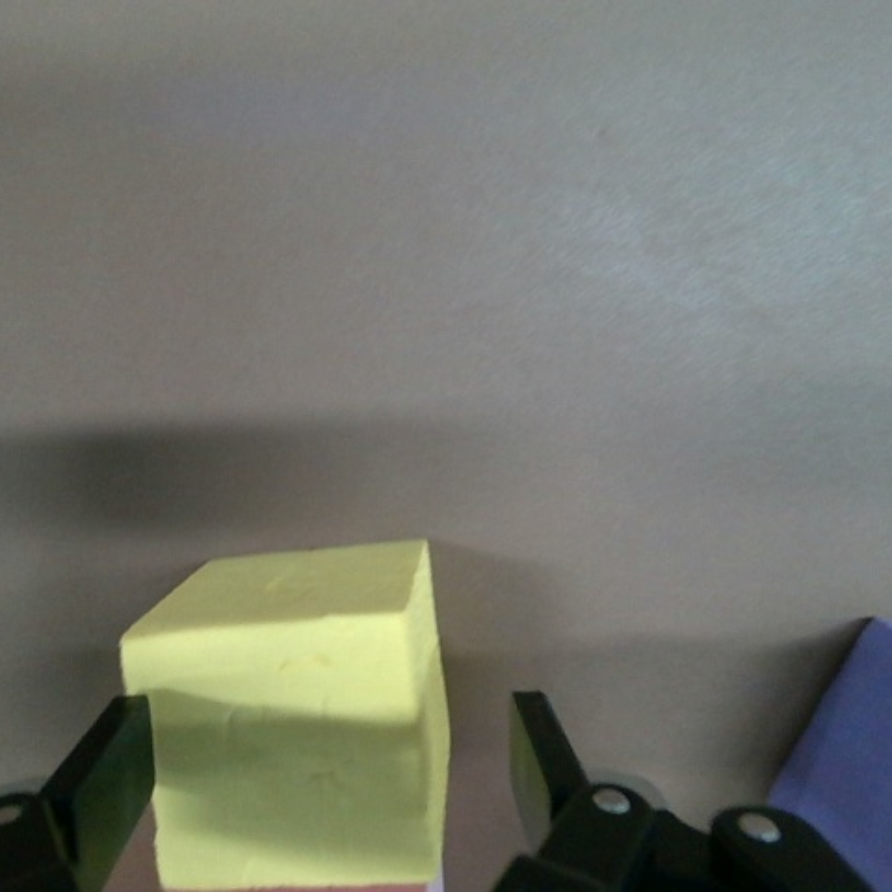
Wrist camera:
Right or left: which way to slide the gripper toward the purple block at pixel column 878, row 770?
right
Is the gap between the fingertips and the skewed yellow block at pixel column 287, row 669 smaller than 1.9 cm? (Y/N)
N.
